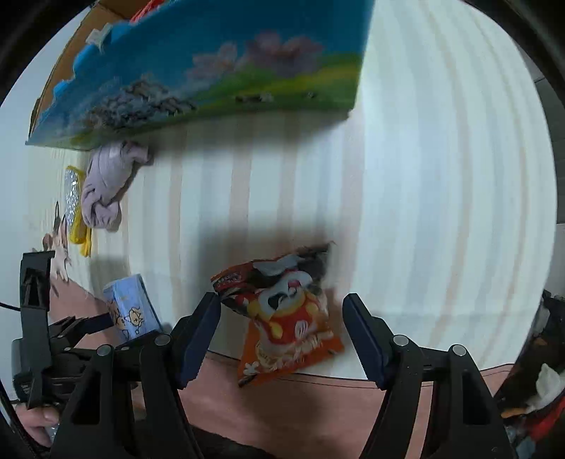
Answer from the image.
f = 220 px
> How far apart are the colourful cardboard box @ (211, 71) and the orange snack packet @ (282, 317) in real space, point to point (meters)? Number only.
0.144
> How far from the camera would you say the colourful cardboard box @ (211, 71) is (meters)? Number only.
0.083
> What distance separates the orange snack packet @ (282, 317) from the camera (meters)? Number only.
0.124
> what is the distance from camera to the spot at (190, 305) minus the distance to the spot at (335, 197)
Use meters. Number only.
0.038
> For this image, is the spot at (419, 290) less than 0.24 m away from the camera?
yes
> quick q: the spot at (159, 113) farther from cam than the spot at (315, 381)?
no
